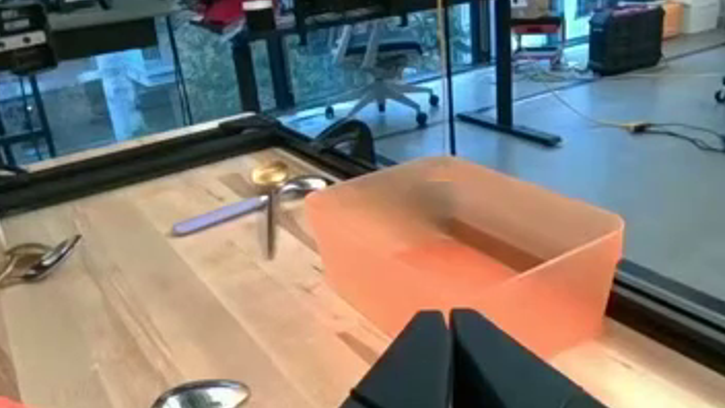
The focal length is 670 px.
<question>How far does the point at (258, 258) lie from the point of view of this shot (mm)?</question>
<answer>About 534 millimeters</answer>
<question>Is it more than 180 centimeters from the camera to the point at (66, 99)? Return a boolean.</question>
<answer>True</answer>
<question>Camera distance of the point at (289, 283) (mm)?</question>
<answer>About 493 millimeters</answer>
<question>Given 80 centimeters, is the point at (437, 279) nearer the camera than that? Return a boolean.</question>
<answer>True</answer>
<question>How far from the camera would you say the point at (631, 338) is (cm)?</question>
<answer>About 38.3 centimeters</answer>
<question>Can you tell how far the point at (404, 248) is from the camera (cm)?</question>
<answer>About 51.1 centimeters</answer>
